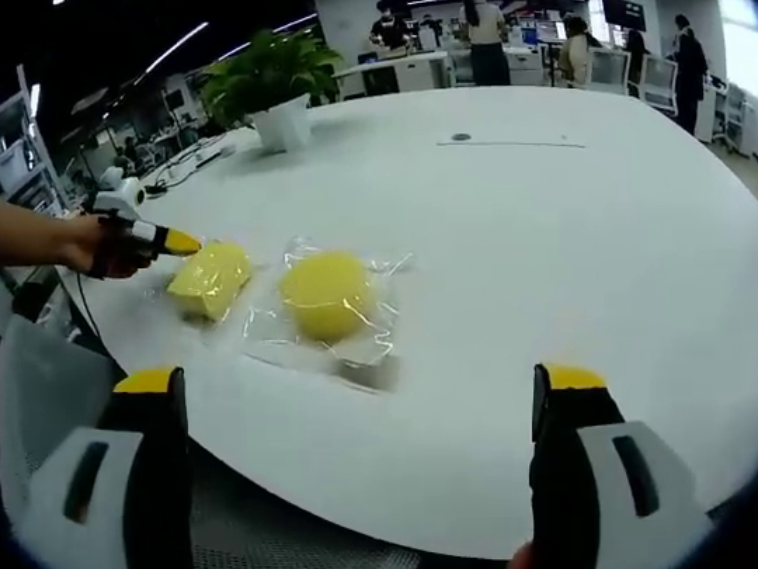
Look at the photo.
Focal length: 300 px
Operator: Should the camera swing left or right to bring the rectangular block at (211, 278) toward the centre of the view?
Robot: Left
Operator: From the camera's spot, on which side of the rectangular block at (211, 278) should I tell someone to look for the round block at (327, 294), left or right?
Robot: Right
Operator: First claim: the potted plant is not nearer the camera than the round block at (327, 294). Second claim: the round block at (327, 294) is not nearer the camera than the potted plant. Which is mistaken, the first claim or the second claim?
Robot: The second claim
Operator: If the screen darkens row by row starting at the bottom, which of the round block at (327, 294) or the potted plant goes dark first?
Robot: The round block
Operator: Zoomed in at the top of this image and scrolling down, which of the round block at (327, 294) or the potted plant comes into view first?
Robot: The potted plant
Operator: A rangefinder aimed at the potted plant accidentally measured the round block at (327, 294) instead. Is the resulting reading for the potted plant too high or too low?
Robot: Too low
